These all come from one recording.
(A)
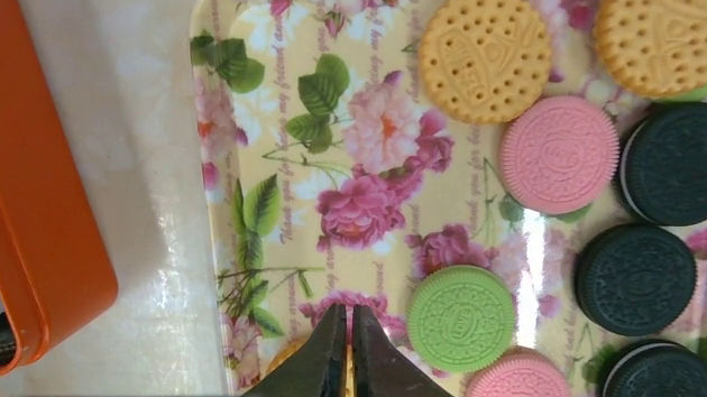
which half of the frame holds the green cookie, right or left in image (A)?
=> Right.
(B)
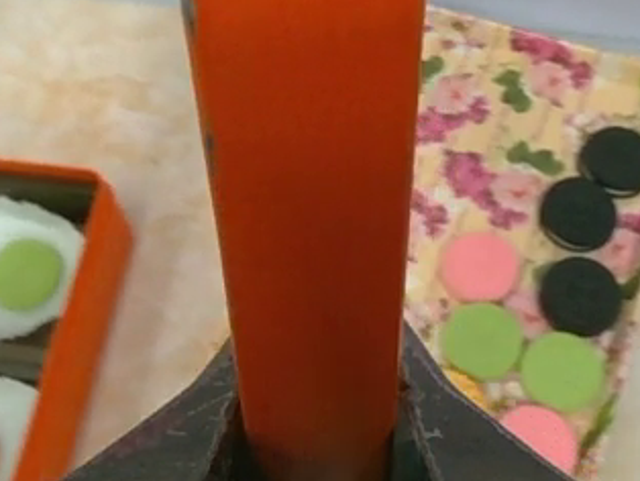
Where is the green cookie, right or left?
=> Right.
